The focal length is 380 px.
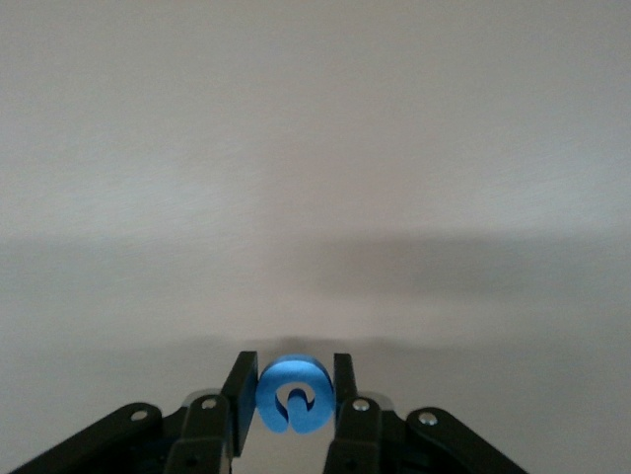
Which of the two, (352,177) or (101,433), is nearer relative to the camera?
(101,433)

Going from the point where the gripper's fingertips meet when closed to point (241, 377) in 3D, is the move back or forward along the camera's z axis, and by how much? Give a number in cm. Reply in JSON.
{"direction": "back", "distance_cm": 2.7}

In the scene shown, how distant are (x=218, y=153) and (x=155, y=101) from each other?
1.62 inches

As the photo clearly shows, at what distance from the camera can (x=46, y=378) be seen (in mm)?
195

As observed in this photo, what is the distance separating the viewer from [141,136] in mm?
190

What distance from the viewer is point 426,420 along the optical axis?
0.353ft

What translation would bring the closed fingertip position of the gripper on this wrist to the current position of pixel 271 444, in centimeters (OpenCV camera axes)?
(-1.4, 4.2, 3.0)

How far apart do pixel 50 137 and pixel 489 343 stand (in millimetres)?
244

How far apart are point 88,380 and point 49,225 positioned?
82 mm

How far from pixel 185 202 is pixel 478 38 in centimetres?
16.7

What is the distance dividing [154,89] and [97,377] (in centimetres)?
14.9

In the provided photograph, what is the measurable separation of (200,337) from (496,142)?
17.7cm

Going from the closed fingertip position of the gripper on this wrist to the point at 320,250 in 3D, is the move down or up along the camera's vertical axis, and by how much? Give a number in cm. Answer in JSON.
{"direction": "up", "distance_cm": 5.8}

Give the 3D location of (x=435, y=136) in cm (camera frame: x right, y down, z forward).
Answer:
(5.8, -5.2, 18.9)

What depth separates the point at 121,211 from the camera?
0.629ft

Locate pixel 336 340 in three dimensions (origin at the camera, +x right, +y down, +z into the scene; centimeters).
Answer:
(0.9, 5.0, 19.2)

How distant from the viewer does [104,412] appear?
0.20 m

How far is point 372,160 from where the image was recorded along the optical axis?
18.9cm

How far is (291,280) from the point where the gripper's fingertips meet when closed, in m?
0.05

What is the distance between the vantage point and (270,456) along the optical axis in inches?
7.66

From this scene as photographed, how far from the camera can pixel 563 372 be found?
19.2 cm

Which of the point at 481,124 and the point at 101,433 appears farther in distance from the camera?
the point at 481,124

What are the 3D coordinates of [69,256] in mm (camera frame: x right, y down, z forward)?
(-127, 8, 193)

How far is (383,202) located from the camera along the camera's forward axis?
0.19 meters

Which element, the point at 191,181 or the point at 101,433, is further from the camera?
the point at 191,181
